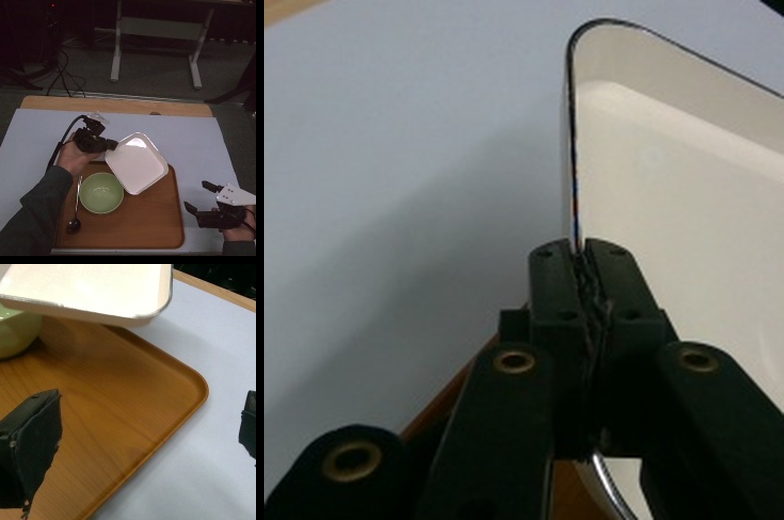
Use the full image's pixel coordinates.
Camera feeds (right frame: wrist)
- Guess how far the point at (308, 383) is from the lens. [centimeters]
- 21.0cm
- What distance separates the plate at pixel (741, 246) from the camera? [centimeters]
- 18.4cm
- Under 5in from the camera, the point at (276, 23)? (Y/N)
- N
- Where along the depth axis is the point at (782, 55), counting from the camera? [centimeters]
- 40.0cm
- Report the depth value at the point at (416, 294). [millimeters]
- 238mm
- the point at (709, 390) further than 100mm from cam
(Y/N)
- N
